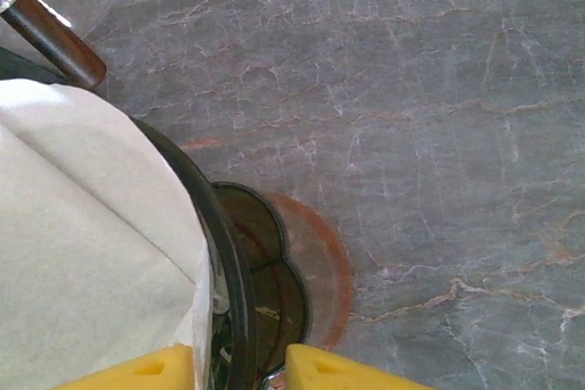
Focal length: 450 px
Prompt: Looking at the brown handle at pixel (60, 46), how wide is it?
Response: 2.1 cm

